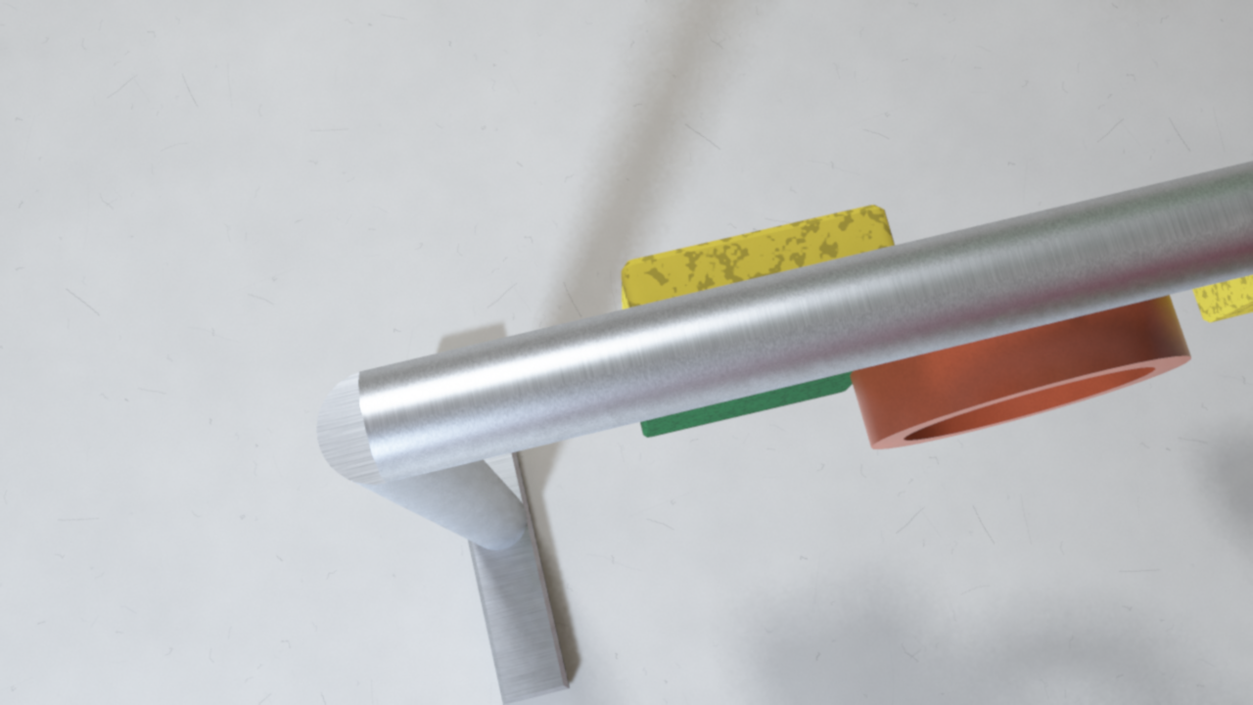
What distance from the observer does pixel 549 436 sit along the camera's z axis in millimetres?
297

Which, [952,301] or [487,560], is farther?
[487,560]

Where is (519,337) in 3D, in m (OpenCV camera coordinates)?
(-0.025, -0.004, 0.299)

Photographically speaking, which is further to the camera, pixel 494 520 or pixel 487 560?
pixel 487 560

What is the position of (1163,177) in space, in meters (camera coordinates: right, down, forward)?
(0.262, -0.085, 0.627)

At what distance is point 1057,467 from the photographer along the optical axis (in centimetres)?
59.8

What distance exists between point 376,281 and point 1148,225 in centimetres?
40.0

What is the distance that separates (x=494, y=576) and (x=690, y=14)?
29.4 cm

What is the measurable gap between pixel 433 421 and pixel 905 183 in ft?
1.294

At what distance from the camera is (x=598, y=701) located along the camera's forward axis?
0.577m

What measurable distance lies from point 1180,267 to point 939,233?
12.77 inches

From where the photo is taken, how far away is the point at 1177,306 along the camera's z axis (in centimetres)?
61.3

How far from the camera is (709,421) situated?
0.425 metres

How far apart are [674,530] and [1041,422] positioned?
17.9 centimetres

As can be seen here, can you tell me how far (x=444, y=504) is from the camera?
0.371 meters

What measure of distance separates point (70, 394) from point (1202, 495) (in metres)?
0.532

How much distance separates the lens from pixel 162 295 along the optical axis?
2.019ft

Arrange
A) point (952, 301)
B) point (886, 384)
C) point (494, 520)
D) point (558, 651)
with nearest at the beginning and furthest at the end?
point (952, 301) < point (886, 384) < point (494, 520) < point (558, 651)

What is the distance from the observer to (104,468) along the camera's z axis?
0.598 metres

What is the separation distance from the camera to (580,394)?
29.1cm

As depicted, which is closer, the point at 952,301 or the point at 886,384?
the point at 952,301

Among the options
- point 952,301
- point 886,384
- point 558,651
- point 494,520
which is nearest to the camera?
point 952,301

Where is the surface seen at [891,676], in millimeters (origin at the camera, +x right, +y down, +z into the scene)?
(119, 146, 579)
